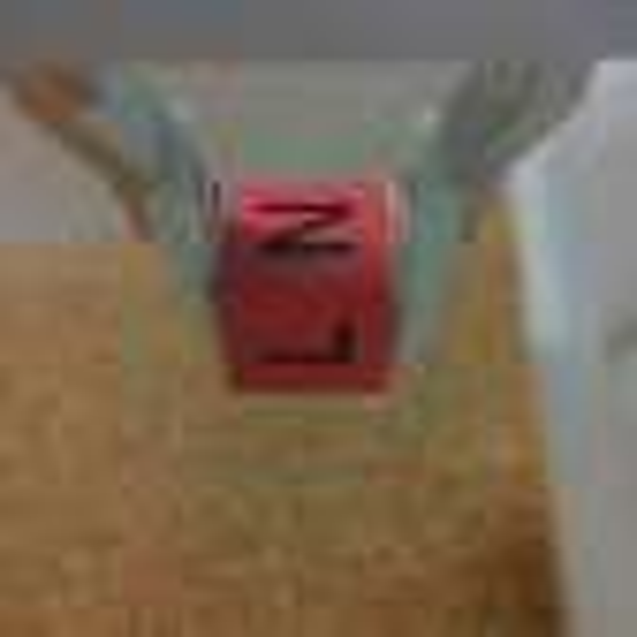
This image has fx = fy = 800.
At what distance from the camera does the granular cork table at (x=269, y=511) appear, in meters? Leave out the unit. 0.270
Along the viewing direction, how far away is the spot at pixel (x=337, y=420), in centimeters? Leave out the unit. 29.6
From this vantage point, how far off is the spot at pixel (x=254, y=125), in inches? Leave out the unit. 15.6
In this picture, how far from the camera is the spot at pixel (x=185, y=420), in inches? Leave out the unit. 12.2
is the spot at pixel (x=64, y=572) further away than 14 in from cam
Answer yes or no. no
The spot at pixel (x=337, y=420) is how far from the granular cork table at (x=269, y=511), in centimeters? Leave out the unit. 4.5
